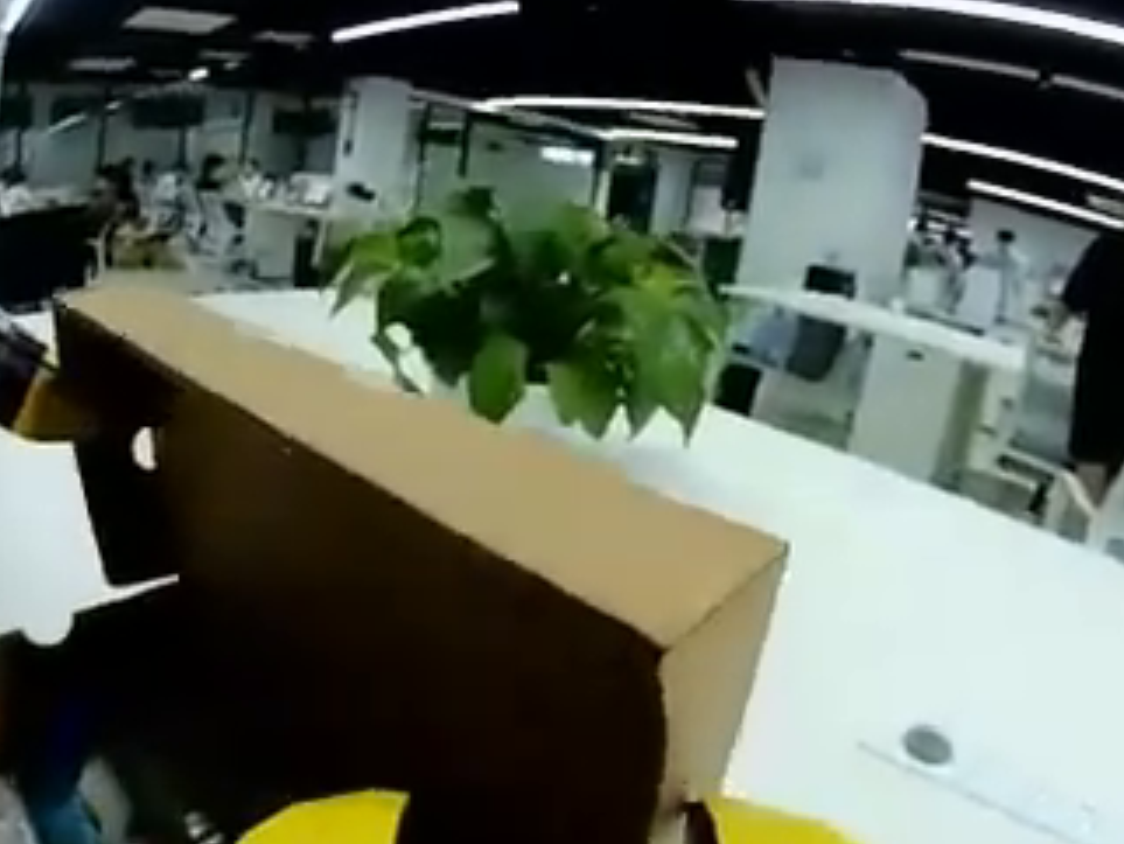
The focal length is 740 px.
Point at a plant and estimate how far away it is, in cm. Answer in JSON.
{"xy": [523, 306], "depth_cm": 59.7}
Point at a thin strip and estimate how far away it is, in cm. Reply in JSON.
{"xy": [1041, 807], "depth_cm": 36.0}
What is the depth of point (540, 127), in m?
5.58
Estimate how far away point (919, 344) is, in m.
2.78
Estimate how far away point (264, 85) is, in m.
5.52
